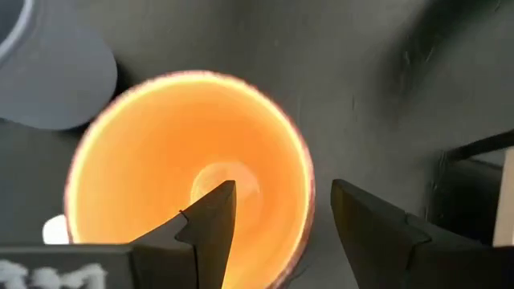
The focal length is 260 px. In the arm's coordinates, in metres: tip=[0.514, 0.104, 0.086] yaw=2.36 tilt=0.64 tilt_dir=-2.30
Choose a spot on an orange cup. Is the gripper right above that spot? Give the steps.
Orange cup: at (220, 116)
Spot straight below the gripper: (282, 189)
Gap right in the picture: about -0.028 m
Gap up in the picture: about 0.034 m
Picture right, in the arm's axes = (cos(yaw), sin(yaw)) = (cos(2.36), sin(2.36)) = (-0.710, 0.704)
Picture up, in the arm's axes = (-sin(yaw), cos(yaw)) = (-0.704, -0.710)
Move = gap right * picture right + gap up * picture up = -0.028 * (-0.710, 0.704) + 0.034 * (-0.704, -0.710) = (-0.004, -0.044) m
New position = tip + move = (0.514, 0.104) + (-0.004, -0.044) = (0.510, 0.060) m
Length of the move = sqrt((-0.004)^2 + (-0.044)^2) = 0.044 m
Lined up (within 0.02 m)? 0.044 >= 0.02, so no
